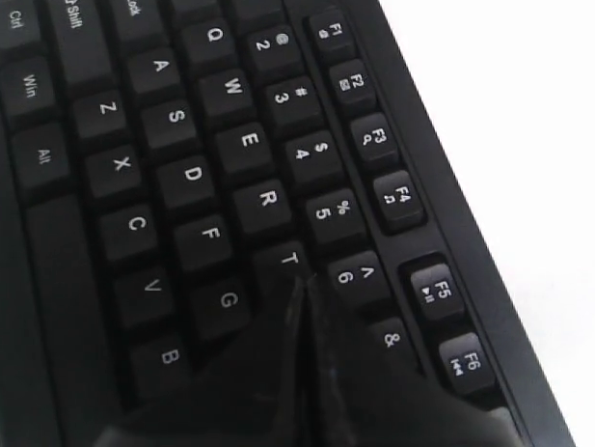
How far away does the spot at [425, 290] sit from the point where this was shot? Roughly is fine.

I'd estimate 13 cm.

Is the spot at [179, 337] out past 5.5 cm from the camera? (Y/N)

Y

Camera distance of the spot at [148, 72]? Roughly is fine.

Close to 15 cm.

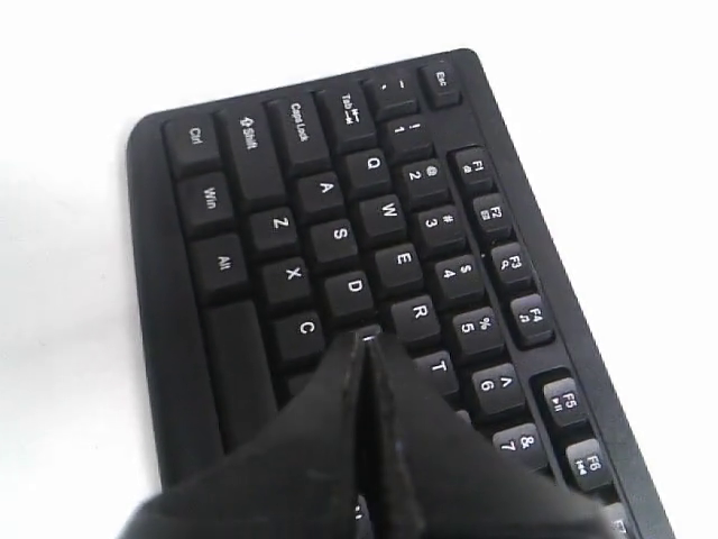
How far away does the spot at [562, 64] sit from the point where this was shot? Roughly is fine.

I'd estimate 25 cm.

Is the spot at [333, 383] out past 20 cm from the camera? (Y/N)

N

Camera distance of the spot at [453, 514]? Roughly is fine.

Close to 5 cm.

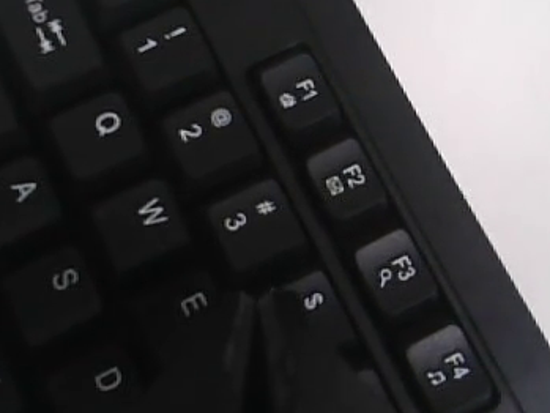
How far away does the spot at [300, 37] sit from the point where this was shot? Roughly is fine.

I'd estimate 15 cm.

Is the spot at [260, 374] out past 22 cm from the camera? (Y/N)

N

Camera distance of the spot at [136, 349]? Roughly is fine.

Close to 14 cm.

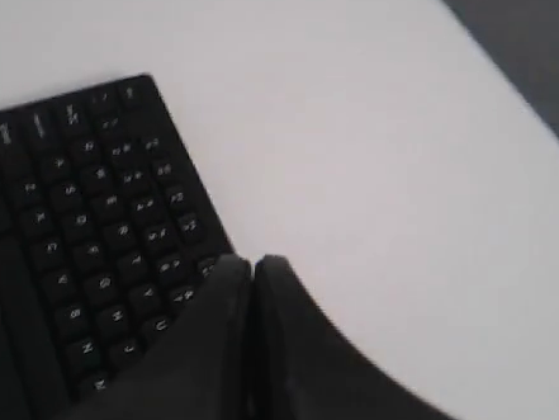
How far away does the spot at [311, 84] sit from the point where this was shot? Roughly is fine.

I'd estimate 45 cm.

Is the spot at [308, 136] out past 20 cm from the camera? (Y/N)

Y

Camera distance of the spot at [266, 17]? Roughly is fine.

Close to 47 cm.

